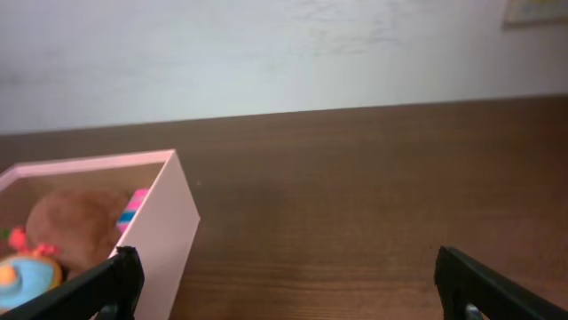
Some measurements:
need to line the fingers up with the brown plush toy at (74, 216), which way, left or right? left
What distance along the pointing axis separates the jaws from the brown plush toy at (74, 216)? approx. 16.6 centimetres
